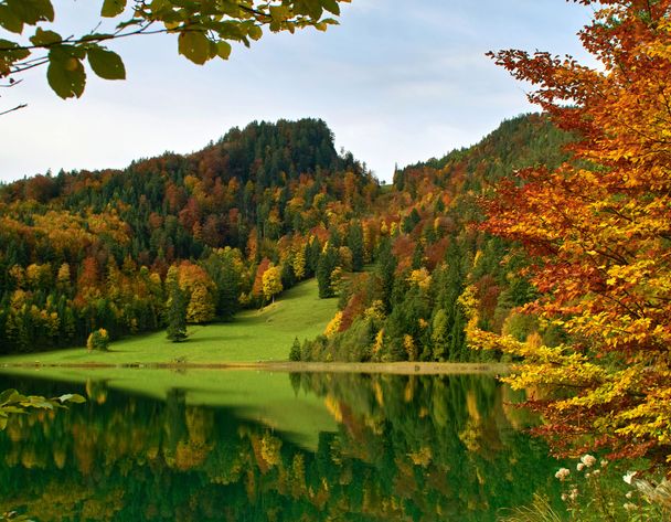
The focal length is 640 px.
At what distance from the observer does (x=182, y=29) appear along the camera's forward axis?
178cm

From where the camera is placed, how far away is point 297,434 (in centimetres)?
2911

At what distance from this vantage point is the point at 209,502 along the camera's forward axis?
18.6 metres

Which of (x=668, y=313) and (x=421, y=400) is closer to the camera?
(x=668, y=313)

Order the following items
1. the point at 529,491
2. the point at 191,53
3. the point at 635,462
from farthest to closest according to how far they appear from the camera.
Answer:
the point at 529,491 → the point at 635,462 → the point at 191,53

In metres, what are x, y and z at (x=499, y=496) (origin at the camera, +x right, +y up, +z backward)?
(4.44, -6.37, -17.44)

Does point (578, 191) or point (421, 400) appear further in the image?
point (421, 400)

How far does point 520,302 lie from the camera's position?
70000 mm

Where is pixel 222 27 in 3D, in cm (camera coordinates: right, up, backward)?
(-32, 66, -183)

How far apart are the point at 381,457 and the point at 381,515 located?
22.1 feet

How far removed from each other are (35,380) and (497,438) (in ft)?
163

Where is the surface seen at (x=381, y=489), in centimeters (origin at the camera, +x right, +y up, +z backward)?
(136, -680, -1917)

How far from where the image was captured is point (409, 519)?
16.5 meters

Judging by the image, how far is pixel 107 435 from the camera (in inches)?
1149

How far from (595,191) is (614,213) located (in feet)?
1.17

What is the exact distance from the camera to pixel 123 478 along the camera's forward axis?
2100cm

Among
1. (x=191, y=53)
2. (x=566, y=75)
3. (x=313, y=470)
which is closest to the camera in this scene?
(x=191, y=53)

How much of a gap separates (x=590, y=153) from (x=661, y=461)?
12.4 feet

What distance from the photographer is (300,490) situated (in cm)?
1947

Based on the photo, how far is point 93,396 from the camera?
1772 inches

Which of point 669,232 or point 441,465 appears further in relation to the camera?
point 441,465

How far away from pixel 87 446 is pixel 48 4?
27951mm

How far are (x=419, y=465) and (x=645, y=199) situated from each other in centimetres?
1629
